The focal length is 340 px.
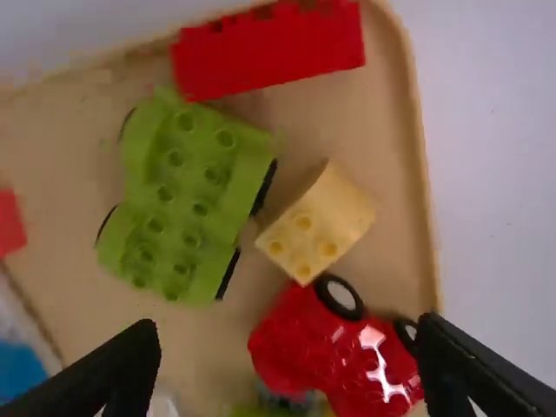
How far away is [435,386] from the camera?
0.274ft

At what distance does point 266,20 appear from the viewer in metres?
0.105

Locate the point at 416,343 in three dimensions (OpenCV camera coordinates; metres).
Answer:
(0.037, 0.037, 0.095)

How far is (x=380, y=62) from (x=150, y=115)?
0.091 meters

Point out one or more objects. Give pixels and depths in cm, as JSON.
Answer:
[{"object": "tan tray", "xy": [421, 174], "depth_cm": 15.0}, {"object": "yellow block", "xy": [317, 224], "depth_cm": 14.2}]

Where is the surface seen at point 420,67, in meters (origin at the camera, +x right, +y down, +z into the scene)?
(0.054, -0.058, 0.135)

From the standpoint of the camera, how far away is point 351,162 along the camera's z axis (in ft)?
0.493

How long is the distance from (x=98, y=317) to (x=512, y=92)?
24.0 cm

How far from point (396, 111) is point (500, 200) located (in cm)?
6.5

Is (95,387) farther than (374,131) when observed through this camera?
No

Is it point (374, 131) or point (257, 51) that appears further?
point (374, 131)

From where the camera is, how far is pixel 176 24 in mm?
137

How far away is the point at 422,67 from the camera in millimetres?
135

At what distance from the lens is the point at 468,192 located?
0.153 metres

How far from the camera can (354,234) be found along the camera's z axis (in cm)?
14.4

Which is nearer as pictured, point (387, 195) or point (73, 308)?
point (387, 195)

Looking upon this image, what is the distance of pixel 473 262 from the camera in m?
0.167
